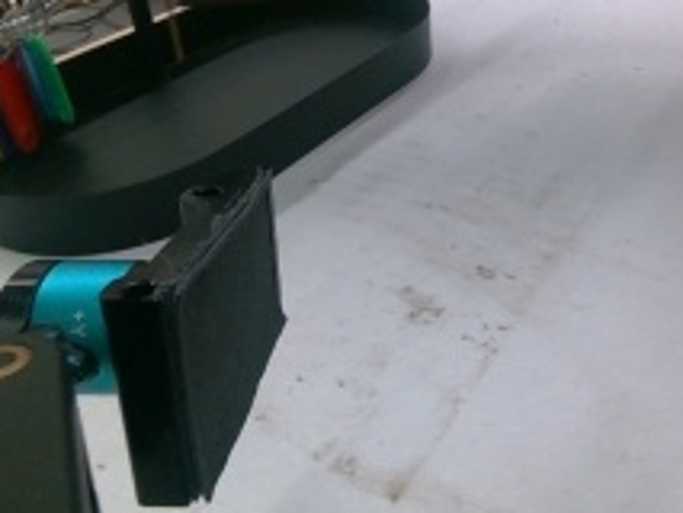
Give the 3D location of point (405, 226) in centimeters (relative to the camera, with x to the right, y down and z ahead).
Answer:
(2.8, -1.3, 29.8)

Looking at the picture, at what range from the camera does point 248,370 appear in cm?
9.9

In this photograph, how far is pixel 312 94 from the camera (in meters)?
0.343

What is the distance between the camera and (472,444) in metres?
0.210

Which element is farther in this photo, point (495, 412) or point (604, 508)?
point (495, 412)

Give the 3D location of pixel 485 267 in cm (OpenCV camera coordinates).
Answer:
(5.7, 0.4, 27.0)

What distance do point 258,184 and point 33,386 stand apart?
0.047m

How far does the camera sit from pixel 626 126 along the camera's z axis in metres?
0.341

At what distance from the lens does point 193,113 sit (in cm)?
40.4

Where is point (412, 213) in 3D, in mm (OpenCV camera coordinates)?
(32, -19, 306)

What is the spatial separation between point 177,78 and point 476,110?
19.3cm

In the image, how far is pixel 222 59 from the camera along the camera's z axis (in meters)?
0.465

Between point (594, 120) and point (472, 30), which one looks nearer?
point (594, 120)

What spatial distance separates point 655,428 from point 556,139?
0.177 meters

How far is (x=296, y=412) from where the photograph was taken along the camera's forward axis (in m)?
0.229

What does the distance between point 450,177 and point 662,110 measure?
130 millimetres

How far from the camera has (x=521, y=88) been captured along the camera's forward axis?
38.9 cm

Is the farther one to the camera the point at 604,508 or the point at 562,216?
the point at 562,216

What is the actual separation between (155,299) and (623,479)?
6.47 inches

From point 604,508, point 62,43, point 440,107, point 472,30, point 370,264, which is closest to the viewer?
point 604,508

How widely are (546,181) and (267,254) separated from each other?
0.752ft

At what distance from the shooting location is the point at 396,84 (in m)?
0.397

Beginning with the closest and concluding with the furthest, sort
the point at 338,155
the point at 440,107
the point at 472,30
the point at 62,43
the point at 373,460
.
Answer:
the point at 373,460, the point at 338,155, the point at 440,107, the point at 472,30, the point at 62,43
